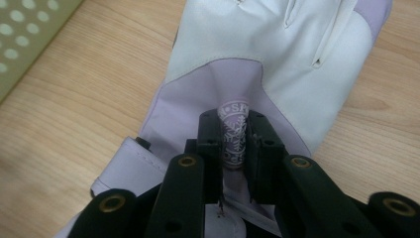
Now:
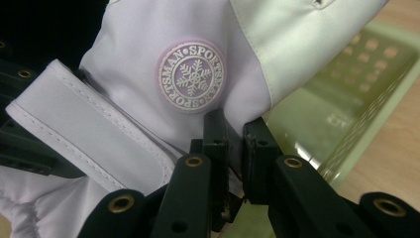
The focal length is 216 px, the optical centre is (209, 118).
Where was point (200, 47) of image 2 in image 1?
moved
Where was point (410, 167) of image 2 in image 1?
out of view
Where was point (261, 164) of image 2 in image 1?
on the gripper
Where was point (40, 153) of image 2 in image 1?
moved
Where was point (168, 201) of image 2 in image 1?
on the gripper
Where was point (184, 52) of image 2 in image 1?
moved
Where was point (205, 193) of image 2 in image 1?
on the gripper
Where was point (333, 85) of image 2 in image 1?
out of view
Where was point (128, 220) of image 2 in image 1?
on the gripper
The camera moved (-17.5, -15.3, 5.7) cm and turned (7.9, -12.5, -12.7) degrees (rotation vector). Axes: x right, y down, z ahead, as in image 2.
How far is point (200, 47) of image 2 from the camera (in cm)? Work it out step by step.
In image 1: it moved, so can't triangulate
Estimated depth ≈ 7.7 cm
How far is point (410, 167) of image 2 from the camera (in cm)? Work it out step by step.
In image 1: out of view, so can't triangulate
Estimated depth ≈ 19.7 cm
